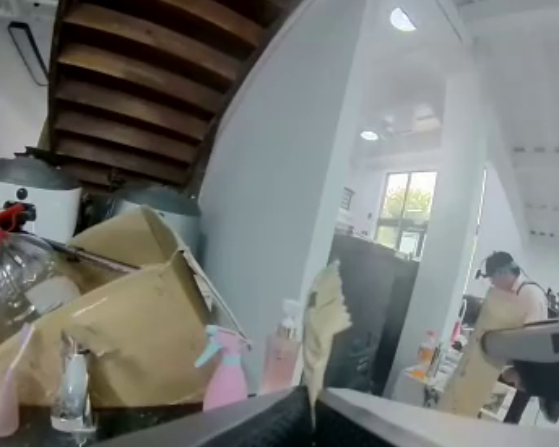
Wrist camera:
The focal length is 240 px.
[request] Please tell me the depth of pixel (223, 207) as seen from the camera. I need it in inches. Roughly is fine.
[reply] 72 inches.
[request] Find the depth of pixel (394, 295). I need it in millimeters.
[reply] 1275 millimeters.
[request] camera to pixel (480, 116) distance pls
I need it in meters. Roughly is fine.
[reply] 1.23 meters.
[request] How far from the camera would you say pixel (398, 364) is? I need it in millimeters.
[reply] 1219 millimeters.
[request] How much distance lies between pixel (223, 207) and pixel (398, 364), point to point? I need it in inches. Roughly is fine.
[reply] 64 inches.
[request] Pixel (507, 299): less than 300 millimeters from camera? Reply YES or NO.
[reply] YES.
